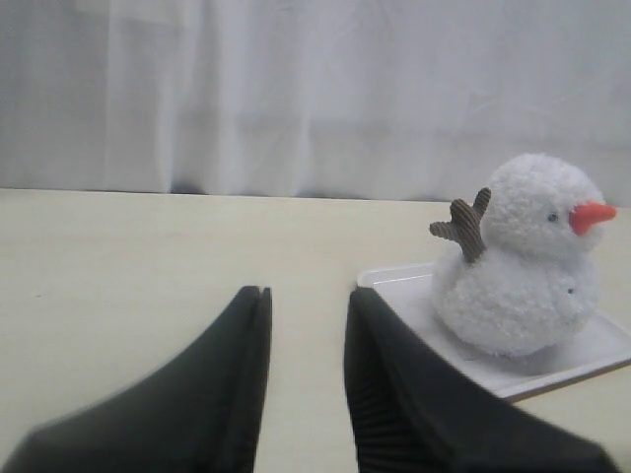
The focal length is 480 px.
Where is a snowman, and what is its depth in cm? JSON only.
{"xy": [522, 260], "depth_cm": 40.1}
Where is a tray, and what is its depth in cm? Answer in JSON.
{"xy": [394, 281], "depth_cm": 55.6}
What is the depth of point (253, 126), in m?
0.675
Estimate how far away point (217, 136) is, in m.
0.662
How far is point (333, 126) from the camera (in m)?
0.716
